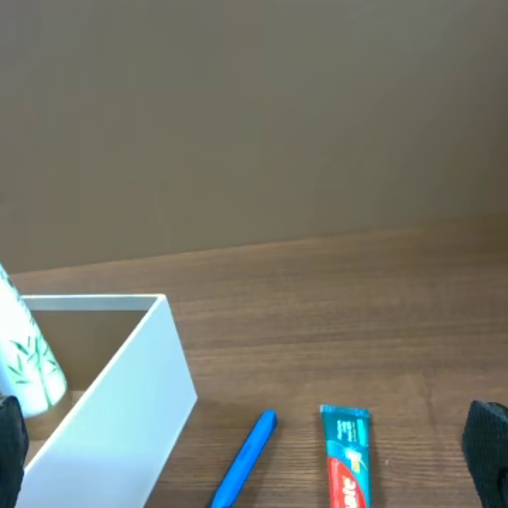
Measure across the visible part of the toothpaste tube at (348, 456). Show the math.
True span ≈ 2.6 cm
Opposite edges: (327, 456), (368, 456)
Span in the image = 368 − 327 = 41 px
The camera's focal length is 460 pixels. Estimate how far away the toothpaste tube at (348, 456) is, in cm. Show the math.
Distance from the camera = focal length × true span / span in the image = 460 × 2.6 / 41 = 29.2 cm
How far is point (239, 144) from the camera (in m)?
0.575
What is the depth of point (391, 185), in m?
0.582
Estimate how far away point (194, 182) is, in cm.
60.4
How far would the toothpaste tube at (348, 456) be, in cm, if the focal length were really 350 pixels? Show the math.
Distance from the camera = focal length × true span / span in the image = 350 × 2.6 / 41 = 22.2 cm
